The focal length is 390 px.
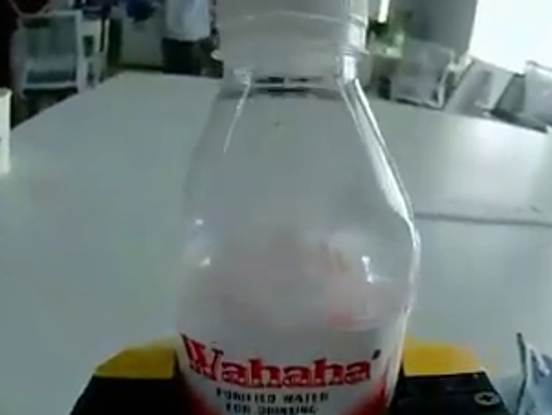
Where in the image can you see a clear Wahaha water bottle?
(294,257)

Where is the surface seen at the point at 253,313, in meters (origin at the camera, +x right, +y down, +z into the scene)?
(-0.004, 0.019, 0.069)

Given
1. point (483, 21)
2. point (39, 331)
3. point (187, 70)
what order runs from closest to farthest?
point (39, 331), point (187, 70), point (483, 21)

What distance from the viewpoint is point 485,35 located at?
346.7 cm

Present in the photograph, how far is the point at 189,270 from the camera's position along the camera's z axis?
7.6 cm

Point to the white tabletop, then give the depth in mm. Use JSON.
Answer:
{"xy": [21, 278], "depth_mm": 219}

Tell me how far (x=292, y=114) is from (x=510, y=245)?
0.36 m

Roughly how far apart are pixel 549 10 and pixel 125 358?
149.58 inches

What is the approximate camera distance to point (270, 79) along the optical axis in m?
0.07

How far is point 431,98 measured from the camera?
9.603ft

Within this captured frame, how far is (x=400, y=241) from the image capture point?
0.07 m

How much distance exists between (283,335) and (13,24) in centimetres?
310.6

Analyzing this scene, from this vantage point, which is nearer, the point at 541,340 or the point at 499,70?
the point at 541,340

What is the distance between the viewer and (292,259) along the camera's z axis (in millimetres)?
70

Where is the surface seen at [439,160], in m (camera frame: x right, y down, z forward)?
(0.248, -0.068, 0.554)

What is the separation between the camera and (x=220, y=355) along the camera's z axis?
0.07 metres

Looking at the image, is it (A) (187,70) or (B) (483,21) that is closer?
(A) (187,70)

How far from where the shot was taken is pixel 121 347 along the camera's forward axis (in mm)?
191

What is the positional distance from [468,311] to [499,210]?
0.733 ft
